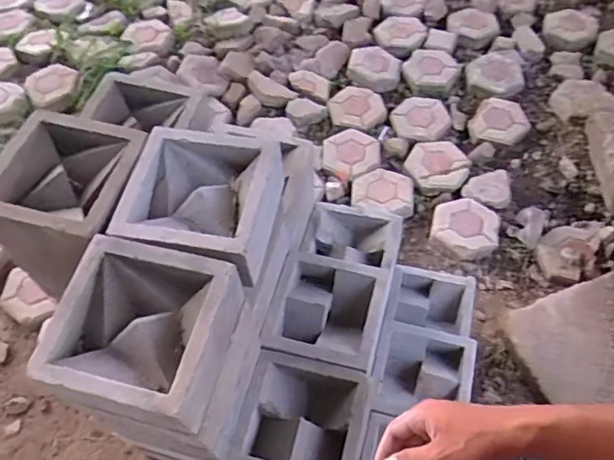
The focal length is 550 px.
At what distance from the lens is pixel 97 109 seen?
3.404 feet

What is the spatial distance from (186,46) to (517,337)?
1.60m

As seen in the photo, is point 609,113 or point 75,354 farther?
point 609,113

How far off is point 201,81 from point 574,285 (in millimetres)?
1445

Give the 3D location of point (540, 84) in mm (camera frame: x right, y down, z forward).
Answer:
(945, -590, 2239)

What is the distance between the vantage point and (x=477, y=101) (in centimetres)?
216.5

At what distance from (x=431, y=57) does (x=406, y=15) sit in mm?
264

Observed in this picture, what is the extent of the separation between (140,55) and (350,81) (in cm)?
79.4

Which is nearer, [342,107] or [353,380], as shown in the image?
[353,380]

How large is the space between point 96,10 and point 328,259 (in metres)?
1.84

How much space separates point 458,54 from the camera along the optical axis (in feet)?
7.76

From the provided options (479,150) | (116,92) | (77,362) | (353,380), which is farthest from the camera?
(479,150)

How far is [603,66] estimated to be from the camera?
2.30 meters

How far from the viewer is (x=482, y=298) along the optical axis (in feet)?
5.44

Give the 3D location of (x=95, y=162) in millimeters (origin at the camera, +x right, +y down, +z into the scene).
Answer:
(-328, -105, 858)

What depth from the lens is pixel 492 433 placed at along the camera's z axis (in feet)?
1.61

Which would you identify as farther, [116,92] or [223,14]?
[223,14]

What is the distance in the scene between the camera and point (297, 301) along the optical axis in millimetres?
1018

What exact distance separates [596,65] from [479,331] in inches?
55.14

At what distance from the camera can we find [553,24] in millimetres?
2552

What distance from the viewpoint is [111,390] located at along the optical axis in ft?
2.11

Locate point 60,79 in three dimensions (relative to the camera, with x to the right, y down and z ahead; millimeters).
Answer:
(-899, -551, 2021)

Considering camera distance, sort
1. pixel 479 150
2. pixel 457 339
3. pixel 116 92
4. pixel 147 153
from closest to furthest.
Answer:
1. pixel 147 153
2. pixel 116 92
3. pixel 457 339
4. pixel 479 150
